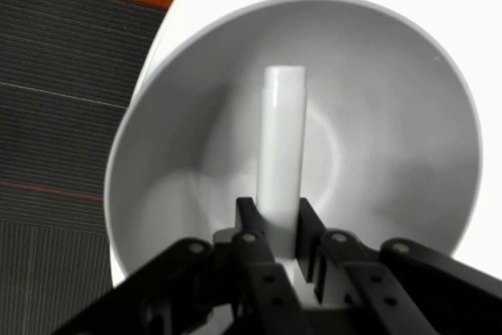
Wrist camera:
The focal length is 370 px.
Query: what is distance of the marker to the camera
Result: Roughly 14 centimeters
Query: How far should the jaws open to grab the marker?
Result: Roughly 2 centimeters
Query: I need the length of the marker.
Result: Roughly 7 centimeters
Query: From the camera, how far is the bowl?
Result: Roughly 18 centimeters
